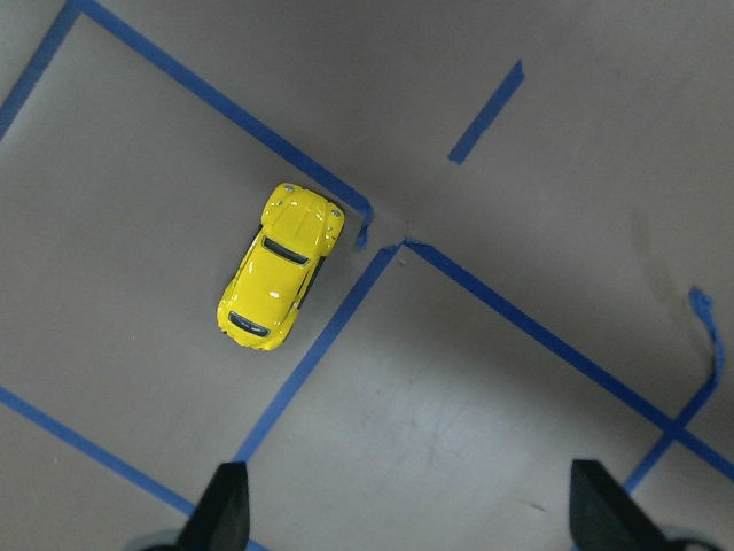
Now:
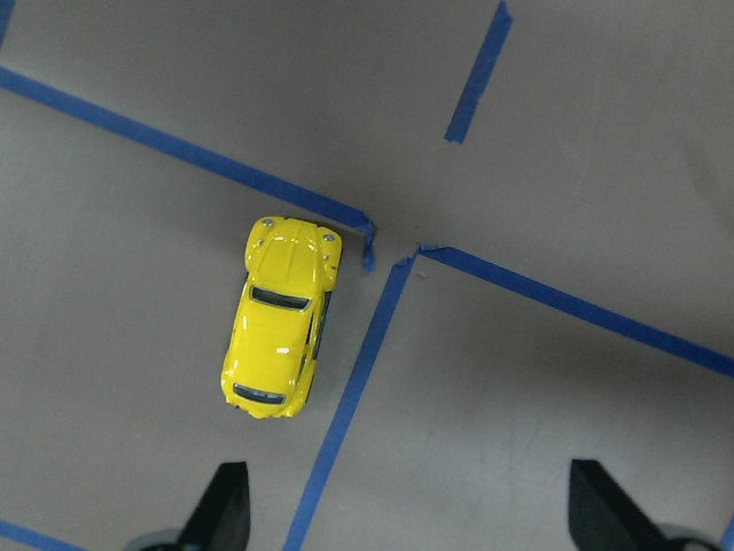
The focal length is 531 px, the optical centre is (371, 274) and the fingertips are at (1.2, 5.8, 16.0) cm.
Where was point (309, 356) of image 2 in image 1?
[296, 305]
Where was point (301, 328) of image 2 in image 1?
[297, 280]
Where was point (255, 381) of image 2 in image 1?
[248, 314]
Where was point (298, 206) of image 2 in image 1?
[316, 181]
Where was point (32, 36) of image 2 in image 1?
out of view
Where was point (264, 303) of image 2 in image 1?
[272, 252]
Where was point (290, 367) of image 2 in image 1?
[279, 310]
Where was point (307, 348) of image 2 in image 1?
[297, 297]
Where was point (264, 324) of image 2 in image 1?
[267, 269]
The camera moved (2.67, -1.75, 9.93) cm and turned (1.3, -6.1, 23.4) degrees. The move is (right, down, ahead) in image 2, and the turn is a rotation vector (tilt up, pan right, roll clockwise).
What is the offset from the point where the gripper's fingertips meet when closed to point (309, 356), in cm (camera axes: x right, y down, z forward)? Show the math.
Same point in image 1: (296, 305)
Lens distortion: small
Corrected for the turn = (296, 305) rotated by (-1.3, 6.1, -23.4) degrees = (372, 332)
Parallax in x = 372 - 309 = 63 px
Pixels from centre = 372 - 371 = 1 px
Depth = (focal length * move right - pixels from centre * move ahead) / parallax = (531 * 2.67 - 1 * 9.93) / 63 = (1417.77 - 9.93) / 63 = 1407.84 / 63 = 22.3 cm
Right of the camera = (x - centre x) * depth / focal length = (309 - 371) * 22.3 / 531 = -2.6 cm
Down from the camera = (y - centre y) * depth / focal length = (356 - 274) * 22.3 / 531 = 3.4 cm
From the fingertips = (right, down, depth) - fingertips = (-2.6, 3.4, 22.3) - (1.2, 5.8, 16.0) = (-3.8, -2.4, 6.3) cm
Between the fingers? no
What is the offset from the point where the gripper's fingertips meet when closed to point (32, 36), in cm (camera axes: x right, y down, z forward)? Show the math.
Same point in image 1: out of view, so can't triangulate
Depth by eye: about 23.7 cm
Right of the camera: about -15.3 cm
Down from the camera: about -10.7 cm
From the fingertips = (right, down, depth) - fingertips = (-15.3, -10.7, 23.7) - (1.2, 5.8, 16.0) = (-16.5, -16.5, 7.7) cm
Between the fingers? no
